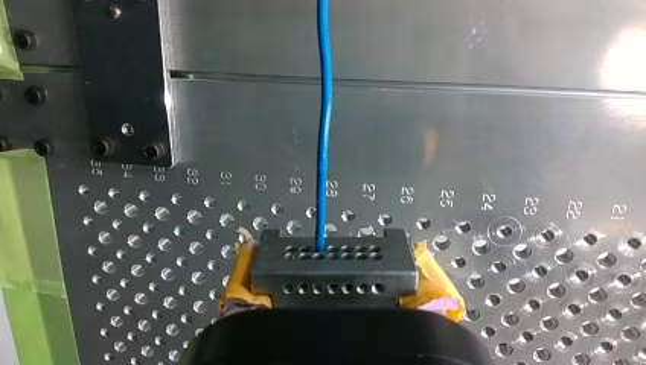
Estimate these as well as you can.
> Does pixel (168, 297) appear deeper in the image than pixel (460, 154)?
yep
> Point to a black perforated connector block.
(335, 266)
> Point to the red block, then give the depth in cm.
no red block in this image
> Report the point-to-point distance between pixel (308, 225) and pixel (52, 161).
15.8 cm
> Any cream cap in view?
nope
